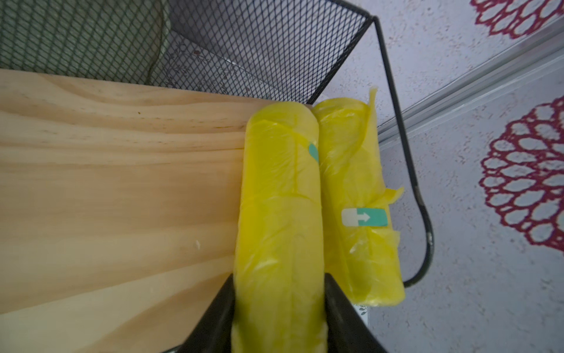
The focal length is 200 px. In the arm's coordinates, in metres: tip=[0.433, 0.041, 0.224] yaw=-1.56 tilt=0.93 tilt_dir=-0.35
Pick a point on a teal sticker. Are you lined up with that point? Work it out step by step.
Teal sticker: at (355, 217)
Where the gripper would land if lowered straight down: (280, 285)
Error right in the picture ≈ 0.048 m
Error up in the picture ≈ 0.033 m
Picture right, in the arm's axes = (cos(yaw), sin(yaw)) = (cos(-1.56), sin(-1.56)) = (0.011, -1.000)
Picture up, in the arm's axes = (-sin(yaw), cos(yaw)) = (1.000, 0.011)
Move = error right × picture right + error up × picture up = 0.048 × (0.011, -1.000) + 0.033 × (1.000, 0.011) = (0.034, -0.048) m
New position = tip + move = (0.433, 0.041) + (0.034, -0.048) = (0.467, -0.007) m
Distance to move = √(0.034² + (-0.048)²) = 0.059 m
Lined up (within 0.02 m)? 0.059 ≥ 0.02, so no
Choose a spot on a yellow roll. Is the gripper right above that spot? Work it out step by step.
Yellow roll: at (279, 320)
Where the gripper would land if lowered straight down: (280, 285)
Error right in the picture ≈ -0.009 m
Error up in the picture ≈ -0.009 m
Picture right, in the arm's axes = (cos(yaw), sin(yaw)) = (cos(-1.56), sin(-1.56)) = (0.011, -1.000)
Picture up, in the arm's axes = (-sin(yaw), cos(yaw)) = (1.000, 0.011)
Move = error right × picture right + error up × picture up = -0.009 × (0.011, -1.000) + (-0.009) × (1.000, 0.011) = (-0.009, 0.009) m
New position = tip + move = (0.433, 0.041) + (-0.009, 0.009) = (0.424, 0.050) m
Distance to move = √((-0.009)² + 0.009²) = 0.013 m
Lined up (within 0.02 m)? 0.013 < 0.02, so yes
